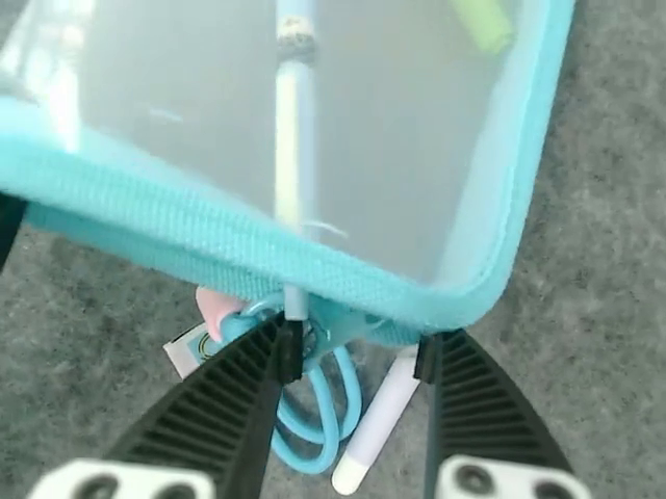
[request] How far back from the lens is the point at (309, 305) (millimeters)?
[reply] 127 mm
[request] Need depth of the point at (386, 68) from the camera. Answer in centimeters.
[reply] 17.4 cm
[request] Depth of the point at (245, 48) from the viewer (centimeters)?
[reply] 16.5 cm
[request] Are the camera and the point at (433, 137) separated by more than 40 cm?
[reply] no
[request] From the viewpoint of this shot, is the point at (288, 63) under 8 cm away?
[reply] no
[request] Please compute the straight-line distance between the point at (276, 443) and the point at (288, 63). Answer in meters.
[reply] 0.145 m
